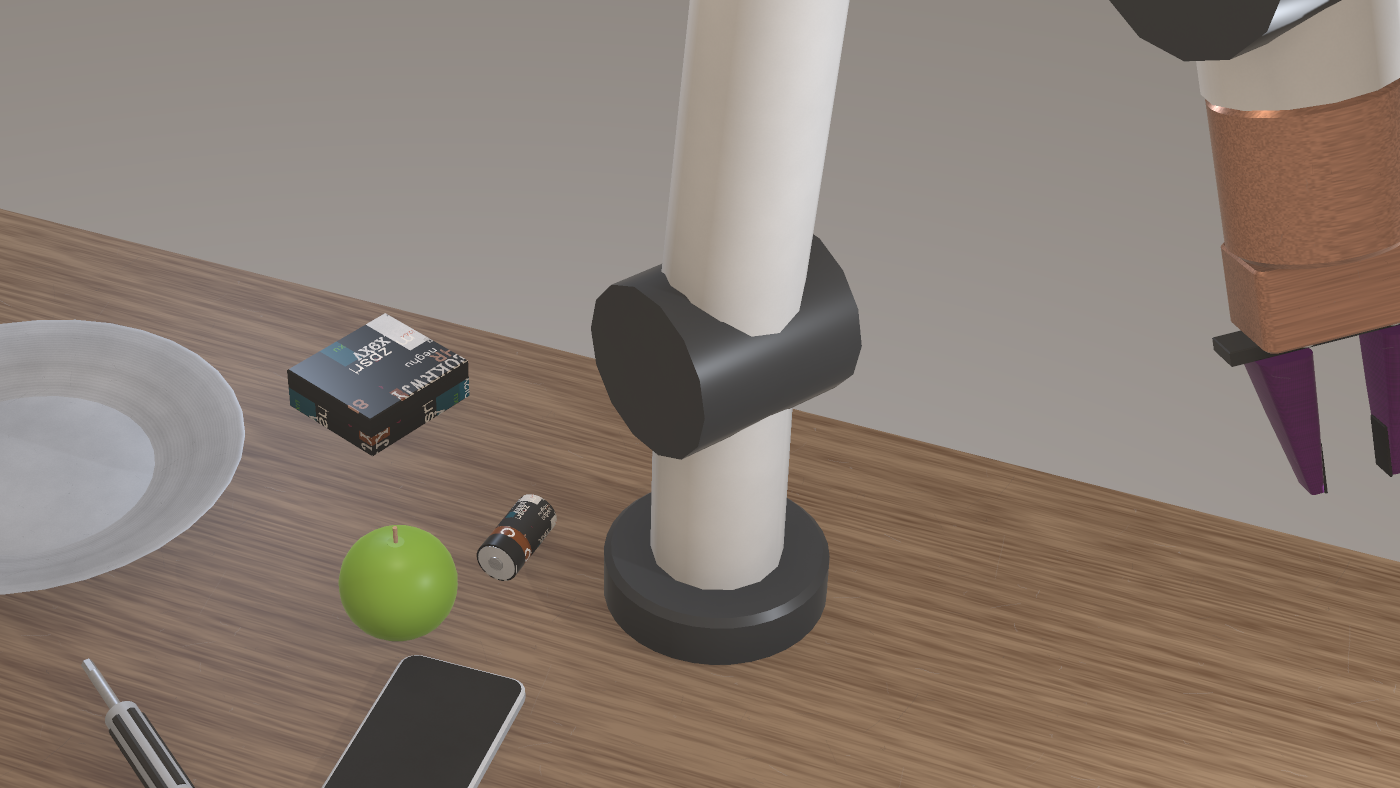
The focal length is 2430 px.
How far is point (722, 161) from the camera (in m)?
1.160
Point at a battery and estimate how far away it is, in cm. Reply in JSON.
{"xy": [516, 537], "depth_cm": 138.2}
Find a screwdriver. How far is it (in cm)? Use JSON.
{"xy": [138, 738], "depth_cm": 125.7}
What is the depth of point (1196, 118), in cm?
348.1
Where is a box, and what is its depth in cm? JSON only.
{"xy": [378, 383], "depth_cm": 148.6}
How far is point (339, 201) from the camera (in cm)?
324.6
